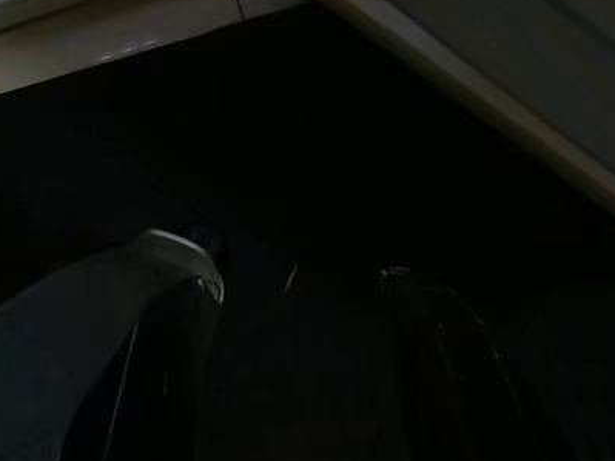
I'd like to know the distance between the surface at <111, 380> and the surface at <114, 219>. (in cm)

about 54.6 cm

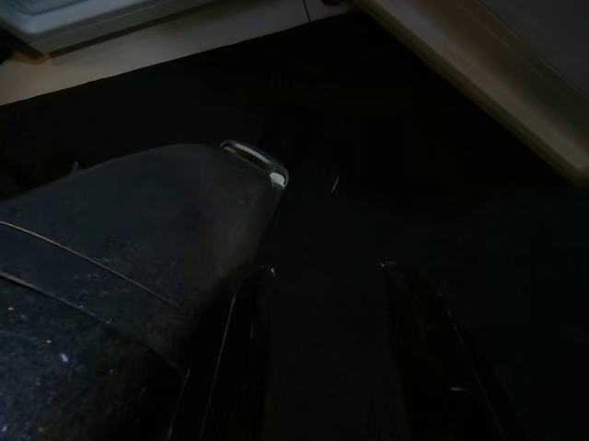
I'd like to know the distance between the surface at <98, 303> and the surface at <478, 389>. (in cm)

about 7.3 cm

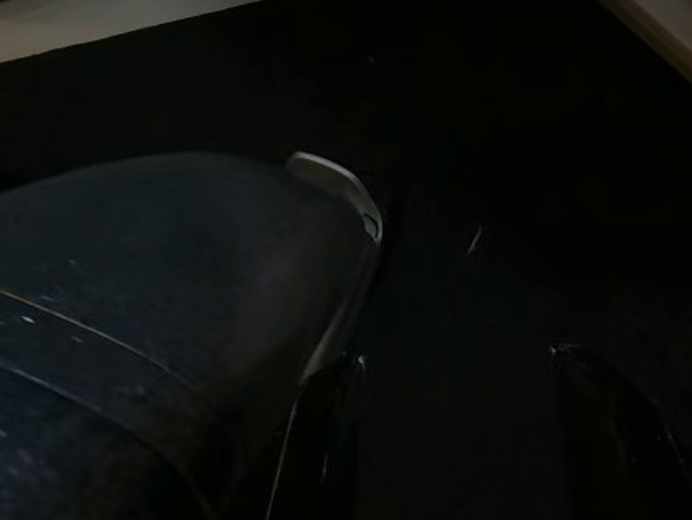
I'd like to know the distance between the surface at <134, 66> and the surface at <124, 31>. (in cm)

about 3.4 cm

